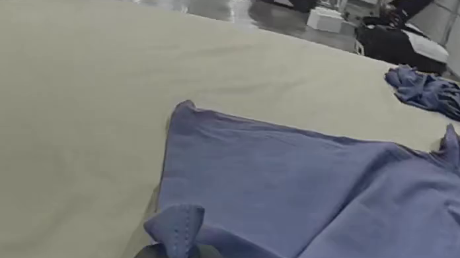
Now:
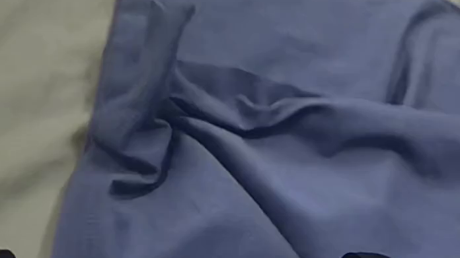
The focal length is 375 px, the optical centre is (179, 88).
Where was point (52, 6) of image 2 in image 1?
[91, 208]
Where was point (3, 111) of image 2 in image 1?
out of view
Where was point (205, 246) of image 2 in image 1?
out of view
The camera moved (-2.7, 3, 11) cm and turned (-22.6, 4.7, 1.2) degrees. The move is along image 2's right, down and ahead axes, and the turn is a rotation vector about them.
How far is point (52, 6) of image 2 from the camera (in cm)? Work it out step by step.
Same point in image 1: (91, 208)
Lens distortion: too large to triangulate
Depth: about 21.8 cm
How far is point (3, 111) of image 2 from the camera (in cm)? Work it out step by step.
Same point in image 1: out of view, so can't triangulate
Depth: about 15.9 cm
